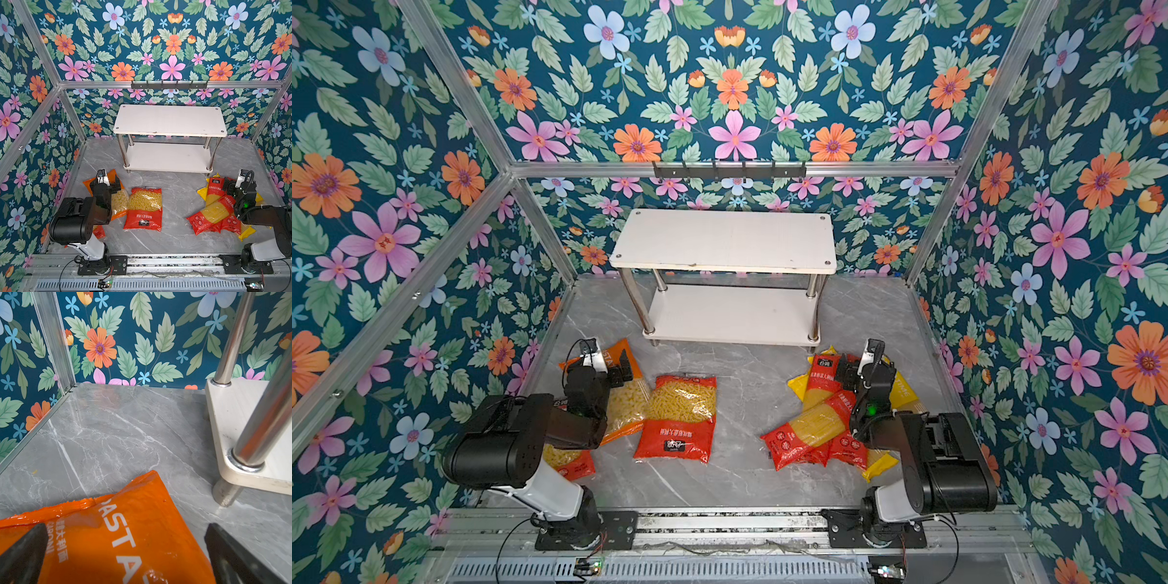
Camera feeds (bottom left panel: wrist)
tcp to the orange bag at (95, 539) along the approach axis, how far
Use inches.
0.5 in
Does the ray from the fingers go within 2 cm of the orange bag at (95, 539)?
no
